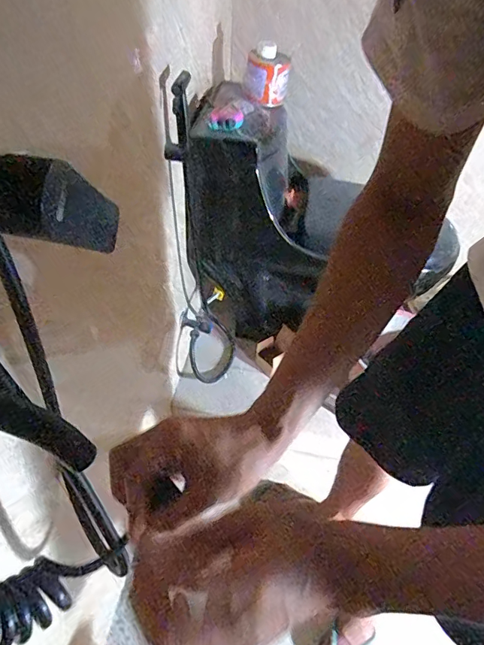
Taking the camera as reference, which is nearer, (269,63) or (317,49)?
(269,63)

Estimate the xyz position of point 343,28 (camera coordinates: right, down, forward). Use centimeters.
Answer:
(27.4, -79.9, 122.3)

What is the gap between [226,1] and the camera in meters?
1.123

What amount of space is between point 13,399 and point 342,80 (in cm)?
129.6

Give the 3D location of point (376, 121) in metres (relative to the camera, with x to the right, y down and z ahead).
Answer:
(0.403, -0.601, 1.347)

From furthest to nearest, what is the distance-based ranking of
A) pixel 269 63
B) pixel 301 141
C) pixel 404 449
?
pixel 301 141 > pixel 269 63 > pixel 404 449

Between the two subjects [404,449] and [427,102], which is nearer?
[427,102]

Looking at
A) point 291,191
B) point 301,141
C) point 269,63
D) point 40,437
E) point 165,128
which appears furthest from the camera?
point 301,141

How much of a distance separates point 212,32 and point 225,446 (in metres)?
1.032

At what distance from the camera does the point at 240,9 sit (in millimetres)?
1179

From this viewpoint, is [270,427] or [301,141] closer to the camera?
[270,427]

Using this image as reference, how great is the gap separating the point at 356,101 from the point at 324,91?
0.105 meters

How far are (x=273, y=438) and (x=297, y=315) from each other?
3.322ft

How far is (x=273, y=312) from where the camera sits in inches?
52.30

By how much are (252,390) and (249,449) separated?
96.4 centimetres

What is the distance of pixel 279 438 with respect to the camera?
34.6 centimetres

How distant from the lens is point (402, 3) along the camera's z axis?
0.959 ft

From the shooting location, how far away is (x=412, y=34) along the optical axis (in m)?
0.297

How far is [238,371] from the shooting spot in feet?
4.265

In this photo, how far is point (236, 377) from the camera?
1.297 metres

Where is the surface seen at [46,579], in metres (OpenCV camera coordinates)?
(-0.133, 0.175, 0.307)

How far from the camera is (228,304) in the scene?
1.272m

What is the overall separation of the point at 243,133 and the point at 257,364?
0.640 m
